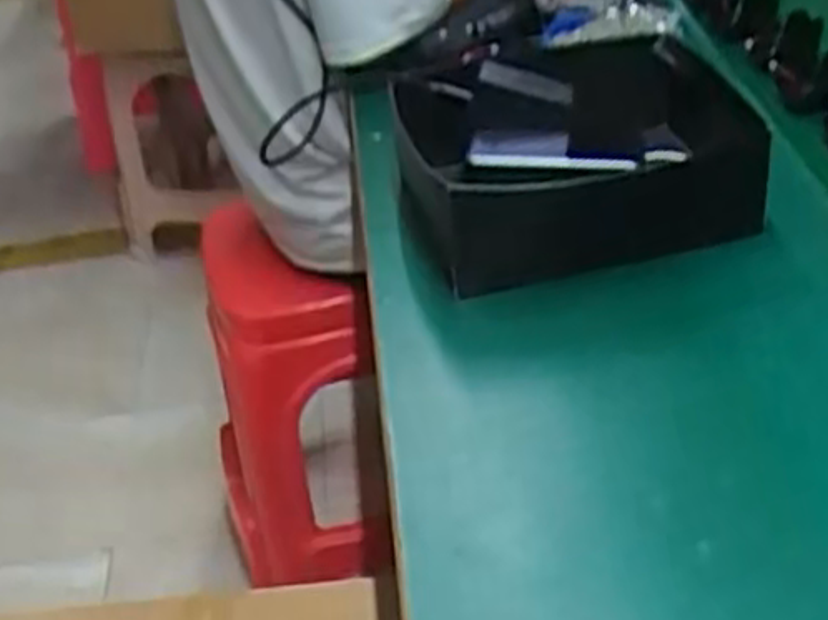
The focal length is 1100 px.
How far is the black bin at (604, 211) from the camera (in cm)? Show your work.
Opposite edges: (407, 194), (762, 119)
Real span ≈ 27.4 cm
Apparent span = √((762 − 407)² + (194 − 119)²) = 363 px
Depth = focal length × real span / apparent span = 1100 × 27.4 / 363 = 83.0 cm
